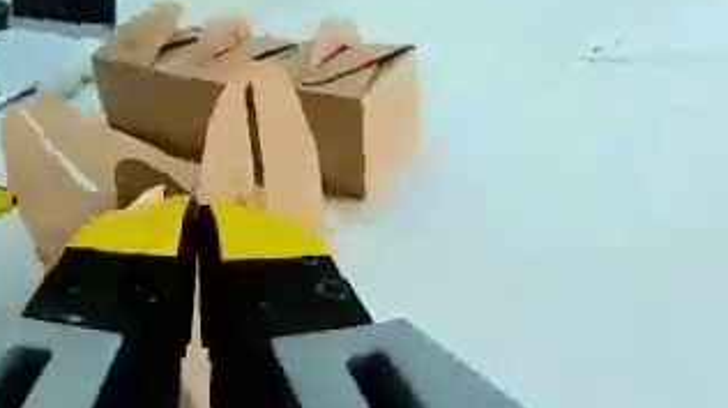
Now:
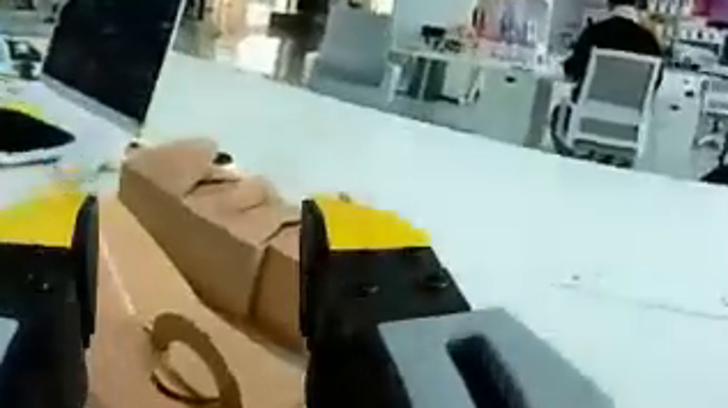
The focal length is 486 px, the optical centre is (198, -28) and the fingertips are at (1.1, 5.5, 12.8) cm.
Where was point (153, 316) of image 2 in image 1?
[112, 174]
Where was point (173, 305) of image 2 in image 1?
[129, 153]
